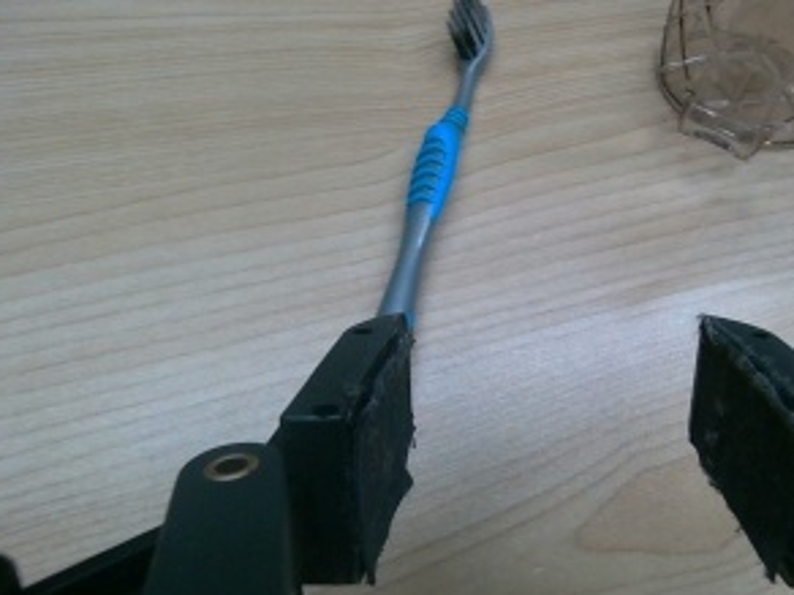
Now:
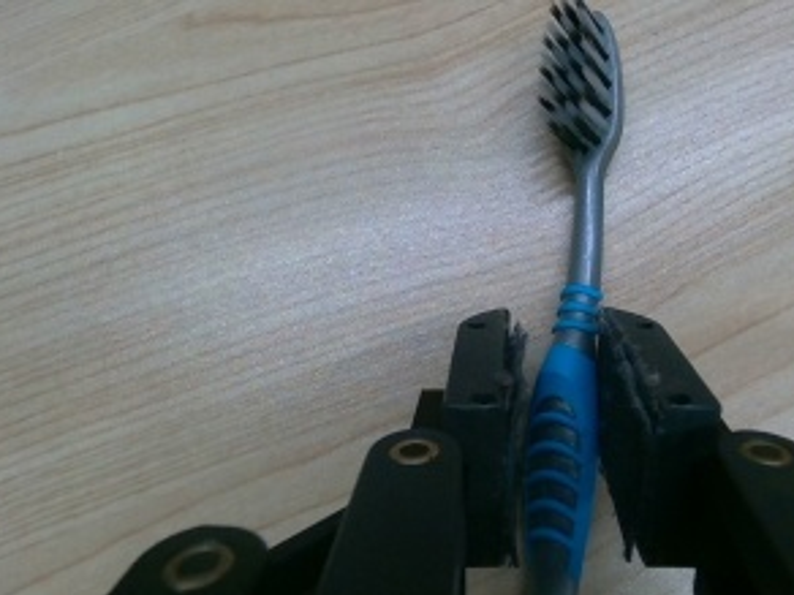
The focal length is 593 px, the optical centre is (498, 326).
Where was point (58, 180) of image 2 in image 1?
[155, 40]
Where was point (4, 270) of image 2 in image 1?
[108, 72]
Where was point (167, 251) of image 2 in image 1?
[214, 77]
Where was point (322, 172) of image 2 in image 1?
[316, 58]
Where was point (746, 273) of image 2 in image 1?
[553, 128]
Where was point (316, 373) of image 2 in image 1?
[293, 139]
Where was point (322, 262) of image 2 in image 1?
[308, 93]
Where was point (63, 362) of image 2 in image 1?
[134, 116]
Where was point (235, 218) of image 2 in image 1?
[260, 69]
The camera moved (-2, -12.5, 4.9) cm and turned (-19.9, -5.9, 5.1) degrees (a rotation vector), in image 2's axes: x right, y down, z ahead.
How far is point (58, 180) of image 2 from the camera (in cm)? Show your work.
Same point in image 1: (155, 40)
Lens distortion: small
Corrected for the turn = (155, 40) rotated by (19.9, 5.9, -5.1) degrees = (118, -207)
Parallax in y = -207 - 180 = -387 px
Pixels from centre = -207 - 326 = -533 px
Depth = (focal length × move down - pixels from centre × move ahead) / parallax = (593 × (-12.5) - (-533) × 4.9) / (-387) = (-7412.5 - (-2611.7)) / (-387) = -4800.8 / (-387) = 12.4 cm
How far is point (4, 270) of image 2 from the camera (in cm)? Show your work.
Same point in image 1: (108, 72)
Lens distortion: small
Corrected for the turn = (108, 72) rotated by (19.9, 5.9, -5.1) degrees = (80, -152)
Parallax in y = -152 - 270 = -422 px
Pixels from centre = -152 - 326 = -478 px
Depth = (focal length × move down - pixels from centre × move ahead) / parallax = (593 × (-12.5) - (-478) × 4.9) / (-422) = (-7412.5 - (-2342.2)) / (-422) = -5070.3 / (-422) = 12.0 cm
